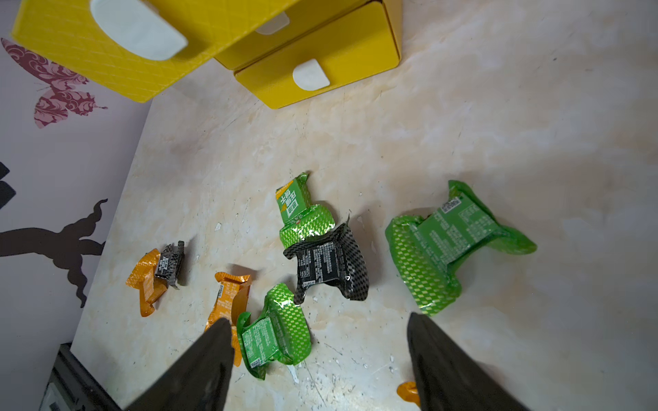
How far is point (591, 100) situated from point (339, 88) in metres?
0.217

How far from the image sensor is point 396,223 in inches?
7.68

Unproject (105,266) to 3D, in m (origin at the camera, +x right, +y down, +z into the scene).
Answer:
(-0.487, 0.146, 0.521)

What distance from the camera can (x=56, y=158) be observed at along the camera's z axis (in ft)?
1.785

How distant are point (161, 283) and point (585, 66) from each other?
52.6 cm

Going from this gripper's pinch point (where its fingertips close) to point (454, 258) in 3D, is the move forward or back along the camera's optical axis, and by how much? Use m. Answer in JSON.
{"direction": "forward", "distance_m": 0.067}

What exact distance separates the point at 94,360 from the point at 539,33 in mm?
765

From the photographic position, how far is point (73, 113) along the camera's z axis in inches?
22.51

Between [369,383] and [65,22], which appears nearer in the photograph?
[65,22]

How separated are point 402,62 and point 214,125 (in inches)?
13.33

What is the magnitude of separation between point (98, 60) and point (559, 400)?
345 mm

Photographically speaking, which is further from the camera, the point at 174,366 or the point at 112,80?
the point at 112,80

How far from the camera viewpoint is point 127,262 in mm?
468

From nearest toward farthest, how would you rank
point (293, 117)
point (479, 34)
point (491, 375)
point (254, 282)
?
1. point (491, 375)
2. point (479, 34)
3. point (254, 282)
4. point (293, 117)

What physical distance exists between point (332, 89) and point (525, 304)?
0.865 ft

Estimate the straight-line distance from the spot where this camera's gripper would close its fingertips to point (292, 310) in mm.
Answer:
150

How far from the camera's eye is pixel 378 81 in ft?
0.846

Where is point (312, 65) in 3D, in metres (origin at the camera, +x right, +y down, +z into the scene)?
(-0.009, -0.130, 0.243)

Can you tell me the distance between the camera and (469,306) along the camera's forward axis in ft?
0.539

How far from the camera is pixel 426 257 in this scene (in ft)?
0.573

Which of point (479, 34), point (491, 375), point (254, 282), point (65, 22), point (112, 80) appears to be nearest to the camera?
point (65, 22)

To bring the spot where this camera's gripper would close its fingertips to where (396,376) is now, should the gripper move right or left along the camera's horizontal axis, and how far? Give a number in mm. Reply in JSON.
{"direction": "right", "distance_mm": 57}

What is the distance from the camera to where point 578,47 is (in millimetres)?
170

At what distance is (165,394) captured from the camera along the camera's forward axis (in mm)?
60

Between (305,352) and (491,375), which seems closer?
(491,375)

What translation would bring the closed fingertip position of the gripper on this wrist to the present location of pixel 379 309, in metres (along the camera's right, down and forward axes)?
(0.049, 0.038, 0.100)

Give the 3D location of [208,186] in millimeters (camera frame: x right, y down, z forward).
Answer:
(-188, -17, 384)
